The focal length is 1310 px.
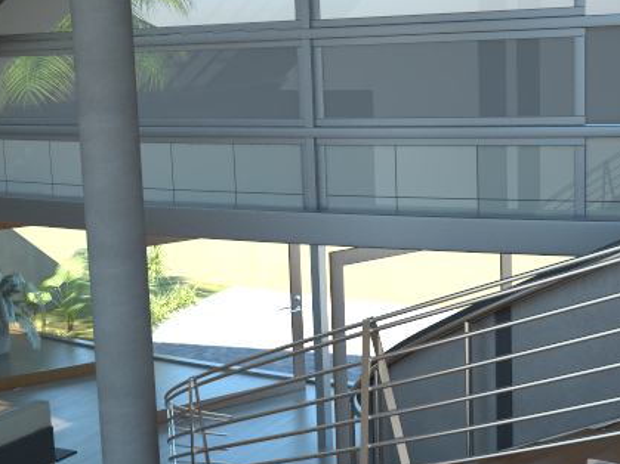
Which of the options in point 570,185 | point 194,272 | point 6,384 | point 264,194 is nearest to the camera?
point 570,185

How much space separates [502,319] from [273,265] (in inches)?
302

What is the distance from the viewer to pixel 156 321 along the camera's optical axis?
518 inches

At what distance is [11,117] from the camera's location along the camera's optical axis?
557 inches

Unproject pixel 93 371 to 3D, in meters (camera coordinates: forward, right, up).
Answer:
(15.34, -2.55, -1.65)

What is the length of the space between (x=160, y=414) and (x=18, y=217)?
2.63 meters

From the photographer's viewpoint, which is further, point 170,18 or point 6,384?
point 6,384

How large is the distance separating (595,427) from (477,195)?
18.3 feet

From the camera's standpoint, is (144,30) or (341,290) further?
(144,30)

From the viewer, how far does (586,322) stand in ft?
19.6

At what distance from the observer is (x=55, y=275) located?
15.0 m

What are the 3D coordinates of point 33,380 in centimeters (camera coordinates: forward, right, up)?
(1496, -319, -171)

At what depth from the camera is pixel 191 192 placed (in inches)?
504

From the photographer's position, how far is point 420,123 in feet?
37.5

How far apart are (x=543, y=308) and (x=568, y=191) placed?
195 inches

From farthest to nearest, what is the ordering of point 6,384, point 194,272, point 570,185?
point 6,384, point 194,272, point 570,185

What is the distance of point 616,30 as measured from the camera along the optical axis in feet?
34.9

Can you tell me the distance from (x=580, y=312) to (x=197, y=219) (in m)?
6.85

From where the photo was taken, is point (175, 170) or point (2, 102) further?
point (2, 102)

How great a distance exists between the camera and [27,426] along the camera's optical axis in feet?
34.9

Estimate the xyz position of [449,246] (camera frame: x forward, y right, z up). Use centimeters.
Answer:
(1120, 118, -12)

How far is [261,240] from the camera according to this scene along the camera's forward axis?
39.7ft

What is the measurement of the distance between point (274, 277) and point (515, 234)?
3.73m
